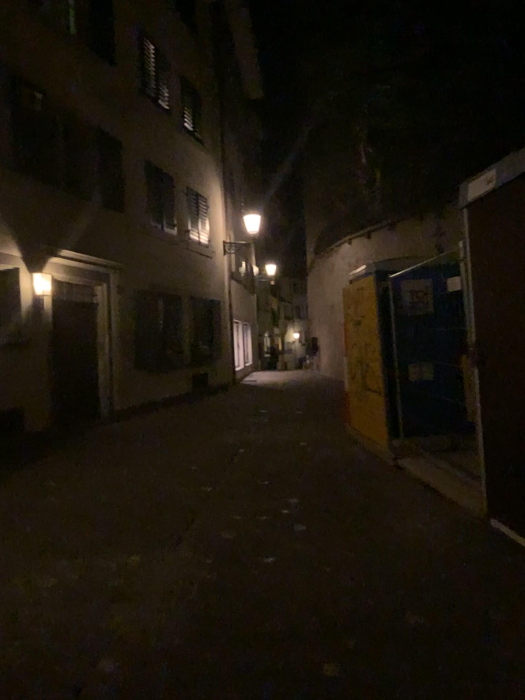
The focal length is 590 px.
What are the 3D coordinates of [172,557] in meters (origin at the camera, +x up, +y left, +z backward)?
(-1.50, 0.62, -4.08)

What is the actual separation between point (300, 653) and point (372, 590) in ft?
2.42

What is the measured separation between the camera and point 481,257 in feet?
12.7

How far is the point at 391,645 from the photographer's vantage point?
9.14 ft

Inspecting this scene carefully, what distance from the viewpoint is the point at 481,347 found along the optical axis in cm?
402

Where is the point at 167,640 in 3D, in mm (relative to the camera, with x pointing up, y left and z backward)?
(-1532, 487, -3014)

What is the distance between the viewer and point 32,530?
462 cm

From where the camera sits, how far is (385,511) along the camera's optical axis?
16.0 feet

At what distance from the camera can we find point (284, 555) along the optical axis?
4.02 meters

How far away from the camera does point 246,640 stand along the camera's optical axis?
2951mm

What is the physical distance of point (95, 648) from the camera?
298 centimetres

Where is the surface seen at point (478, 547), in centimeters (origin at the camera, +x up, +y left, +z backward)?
(-137, -145, -391)

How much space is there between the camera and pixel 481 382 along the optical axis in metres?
4.06

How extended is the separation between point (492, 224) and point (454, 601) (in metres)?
2.31
